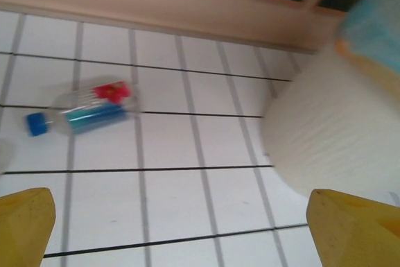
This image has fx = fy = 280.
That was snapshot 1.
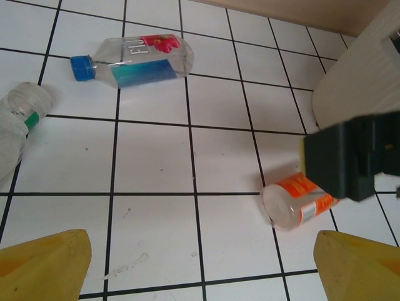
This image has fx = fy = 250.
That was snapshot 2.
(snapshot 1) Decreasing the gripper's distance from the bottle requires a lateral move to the left.
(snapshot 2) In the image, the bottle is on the left.
